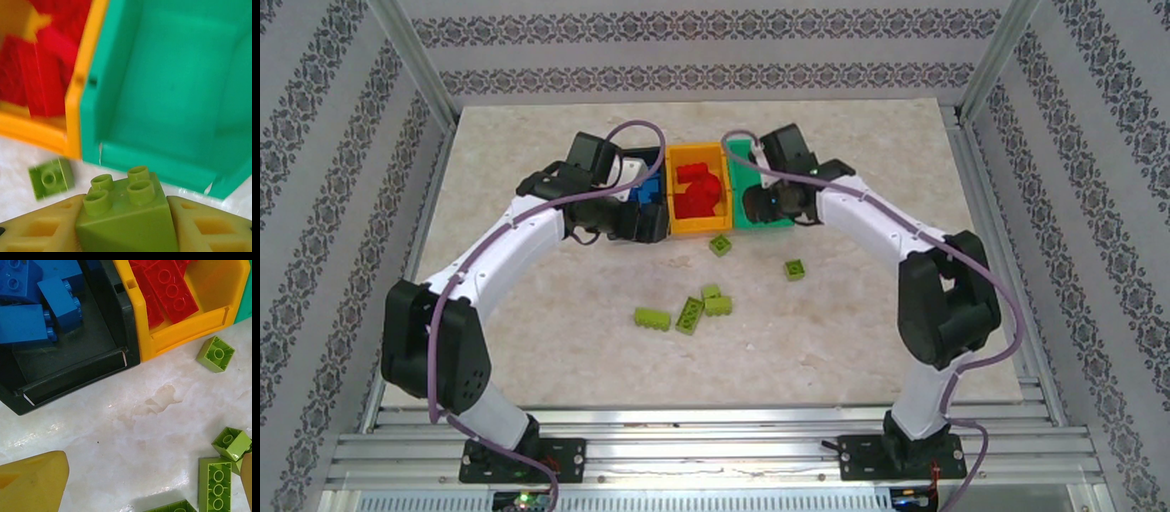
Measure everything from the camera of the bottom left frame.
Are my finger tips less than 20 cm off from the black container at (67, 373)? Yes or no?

Yes

